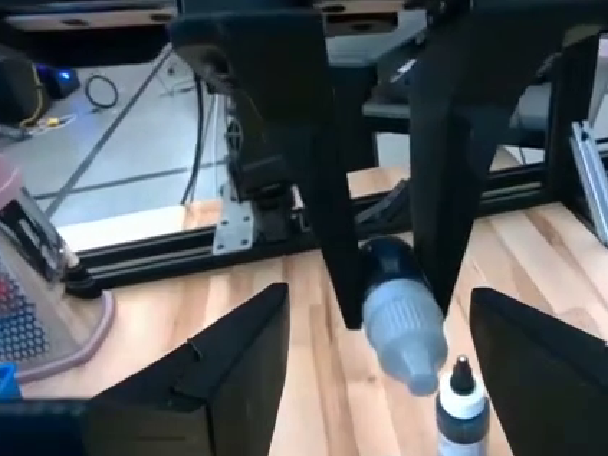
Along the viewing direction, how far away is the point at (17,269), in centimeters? 46.7 centimeters.
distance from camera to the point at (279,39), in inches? 3.5 inches.
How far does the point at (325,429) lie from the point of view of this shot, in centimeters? 38.2 centimeters.
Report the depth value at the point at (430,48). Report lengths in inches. 4.6 inches.
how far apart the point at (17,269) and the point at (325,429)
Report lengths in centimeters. 32.9 centimeters.
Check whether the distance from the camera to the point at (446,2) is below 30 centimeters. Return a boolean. True
